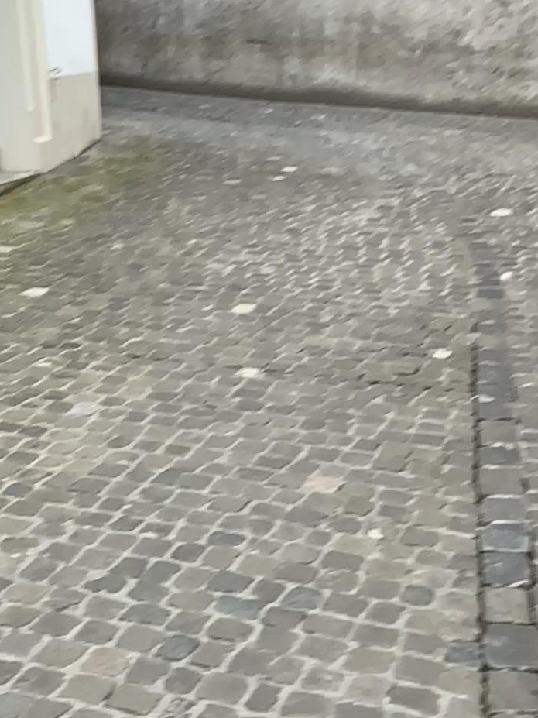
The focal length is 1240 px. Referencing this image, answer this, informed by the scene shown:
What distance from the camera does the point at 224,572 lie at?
9.96ft

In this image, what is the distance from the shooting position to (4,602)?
9.57ft

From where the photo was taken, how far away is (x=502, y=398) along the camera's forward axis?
163 inches

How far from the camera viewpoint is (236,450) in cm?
376

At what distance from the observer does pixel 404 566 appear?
3065mm

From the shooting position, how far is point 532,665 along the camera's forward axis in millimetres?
2638

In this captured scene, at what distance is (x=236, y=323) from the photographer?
196 inches

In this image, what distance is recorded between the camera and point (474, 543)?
3174 mm

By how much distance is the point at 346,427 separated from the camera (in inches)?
155
